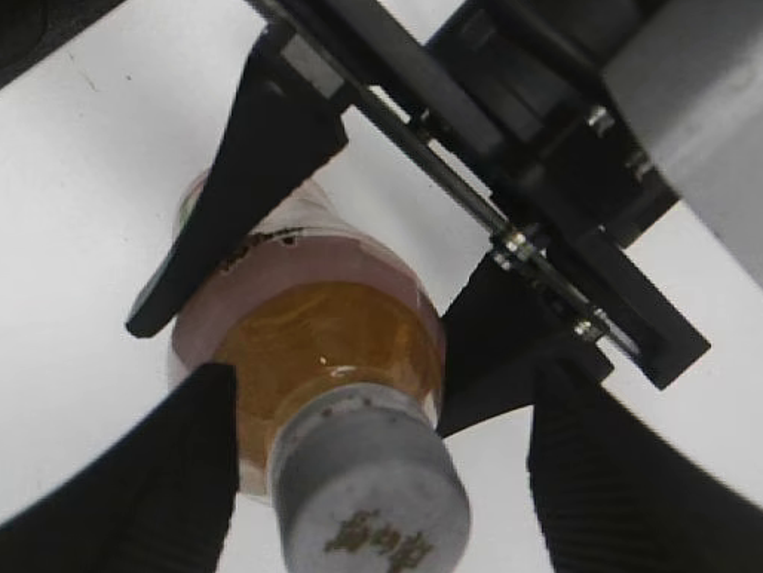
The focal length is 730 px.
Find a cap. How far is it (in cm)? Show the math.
Pixel: (371, 505)
Opposite edges: (281, 536), (451, 462)
Apparent span = √((451 - 281)² + (536 - 462)²) = 185 px
Actual span ≈ 2.7 cm
Distance from the camera = focal length × actual span / apparent span = 730 × 2.7 / 185 = 10.7 cm
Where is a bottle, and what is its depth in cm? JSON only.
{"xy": [325, 324], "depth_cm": 14.2}
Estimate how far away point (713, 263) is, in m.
0.383
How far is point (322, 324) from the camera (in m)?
0.142
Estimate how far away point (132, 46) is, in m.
0.289
